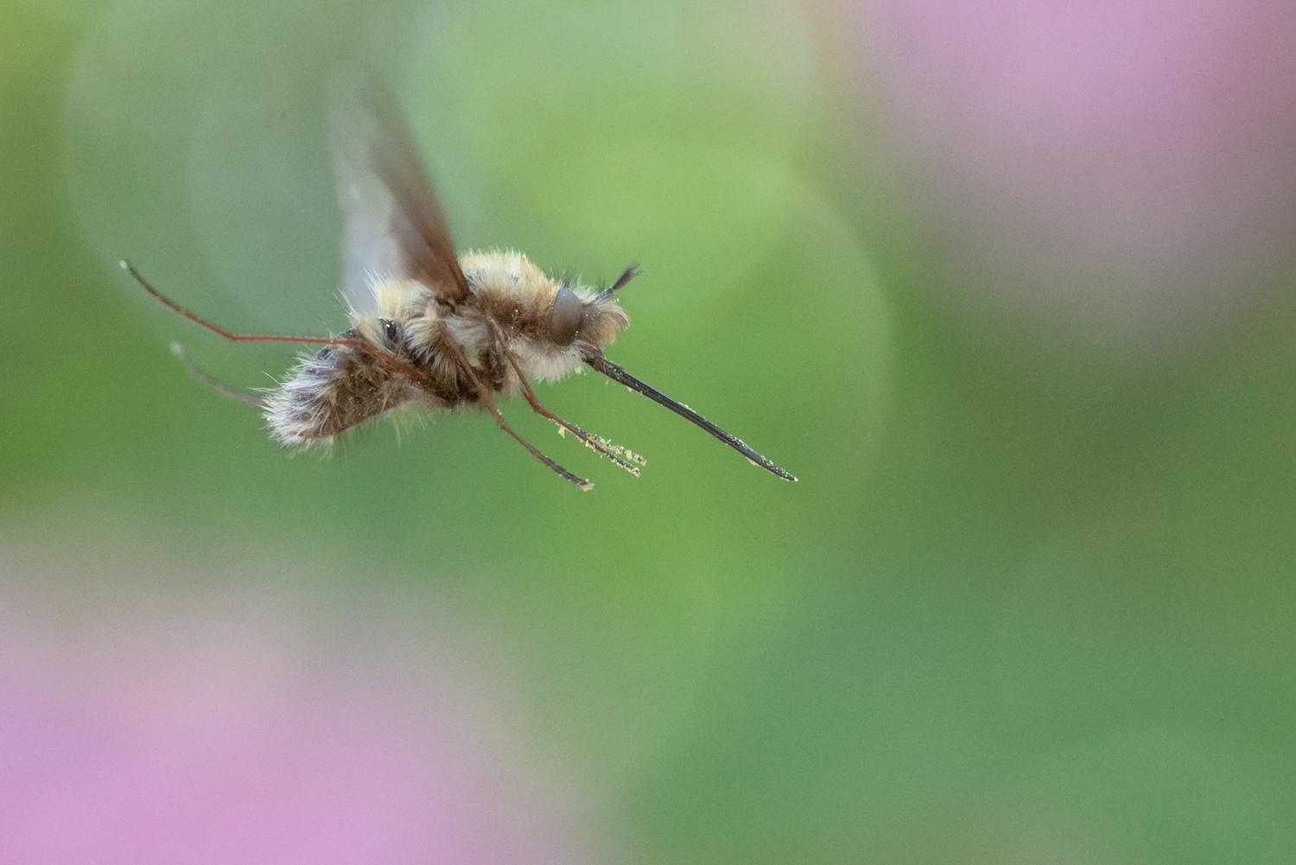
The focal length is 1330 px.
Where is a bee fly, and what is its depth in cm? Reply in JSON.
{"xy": [437, 314], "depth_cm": 3.5}
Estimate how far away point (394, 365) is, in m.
0.035
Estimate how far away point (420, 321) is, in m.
0.035
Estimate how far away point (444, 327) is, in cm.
3.5
